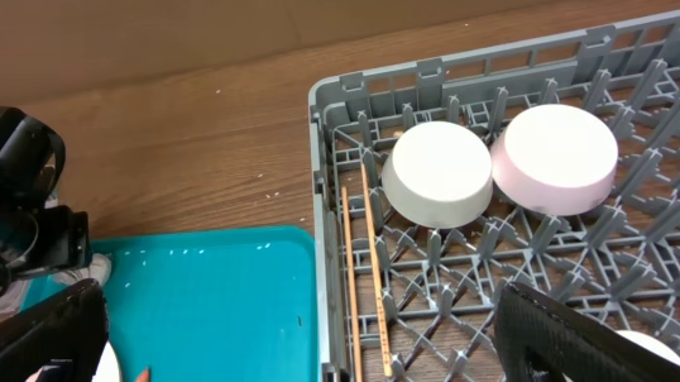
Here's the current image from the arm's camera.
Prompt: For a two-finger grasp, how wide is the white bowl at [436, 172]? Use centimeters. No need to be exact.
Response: Around 11 cm, I'd say.

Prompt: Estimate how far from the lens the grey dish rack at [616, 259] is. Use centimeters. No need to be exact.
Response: Depth: 40 cm.

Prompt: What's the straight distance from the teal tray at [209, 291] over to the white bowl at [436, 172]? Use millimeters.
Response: About 306 mm apart.

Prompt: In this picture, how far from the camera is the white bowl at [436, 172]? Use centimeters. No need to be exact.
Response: It's about 41 cm away.

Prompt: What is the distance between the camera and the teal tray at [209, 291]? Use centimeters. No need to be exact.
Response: I'd say 50 cm.

